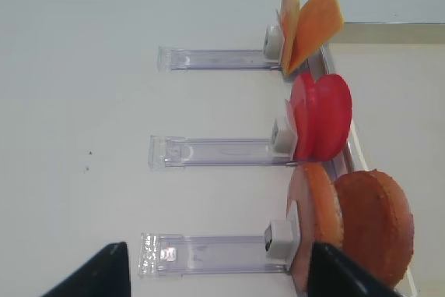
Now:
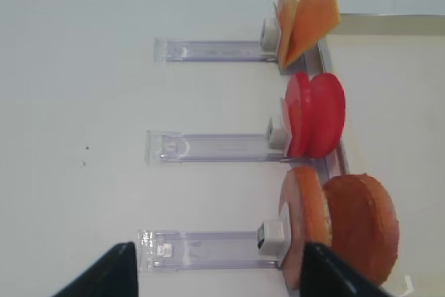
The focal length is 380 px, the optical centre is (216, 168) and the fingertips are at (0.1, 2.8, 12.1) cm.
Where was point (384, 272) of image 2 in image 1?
[400, 268]
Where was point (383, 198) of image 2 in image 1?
[396, 192]
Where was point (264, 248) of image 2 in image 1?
[272, 250]
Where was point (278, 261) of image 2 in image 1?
[287, 265]
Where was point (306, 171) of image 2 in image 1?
[315, 165]
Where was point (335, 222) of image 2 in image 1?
[346, 219]
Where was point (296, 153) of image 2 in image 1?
[302, 155]
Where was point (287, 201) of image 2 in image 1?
[295, 199]
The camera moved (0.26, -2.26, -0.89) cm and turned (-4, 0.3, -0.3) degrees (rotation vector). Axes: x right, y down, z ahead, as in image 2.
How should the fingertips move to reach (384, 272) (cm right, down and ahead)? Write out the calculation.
Same point in image 1: (400, 268)
Lens distortion: small
With the camera's turn undone = (400, 268) rotated by (4, -0.3, 0.3) degrees = (394, 241)
Parallax in y = 241 - 272 = -31 px
Pixels from centre = 241 - 168 = 73 px
Depth = (focal length * move down - pixels from centre * move ahead) / parallax = (380 * (-2.26) - 73 * (-0.89)) / (-31) = (-858.8 - (-64.97)) / (-31) = -793.83 / (-31) = 25.6 cm
Right of the camera: about 11.2 cm
Down from the camera: about 6.9 cm
Offset = (right, down, depth) - fingertips = (11.2, 6.9, 25.6) - (0.1, 2.8, 12.1) = (11.1, 4.1, 13.5) cm
Between the fingers? no
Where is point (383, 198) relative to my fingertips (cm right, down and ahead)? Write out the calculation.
Same point in image 1: (396, 192)
Lens distortion: small
With the camera's turn undone = (396, 192) rotated by (4, -0.3, 0.3) degrees = (393, 166)
Parallax in y = 166 - 198 = -32 px
Pixels from centre = 166 - 168 = -2 px
Depth = (focal length * move down - pixels from centre * move ahead) / parallax = (380 * (-2.26) - (-2) * (-0.89)) / (-32) = (-858.8 - 1.78) / (-32) = -860.58 / (-32) = 26.9 cm
Right of the camera = (x - centre x) * depth / focal length = (383 - 216) * 26.9 / 380 = 11.8 cm
Down from the camera = (y - centre y) * depth / focal length = (198 - 168) * 26.9 / 380 = 2.1 cm
Offset = (right, down, depth) - fingertips = (11.8, 2.1, 26.9) - (0.1, 2.8, 12.1) = (11.7, -0.7, 14.8) cm
Between the fingers? no
